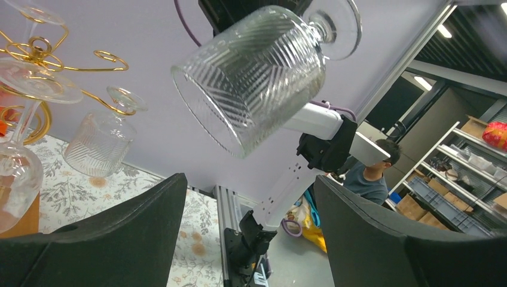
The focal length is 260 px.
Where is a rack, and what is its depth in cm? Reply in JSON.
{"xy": [481, 221], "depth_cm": 295.5}
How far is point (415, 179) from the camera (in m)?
3.81
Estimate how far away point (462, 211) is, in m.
3.09
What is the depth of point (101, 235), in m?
0.07
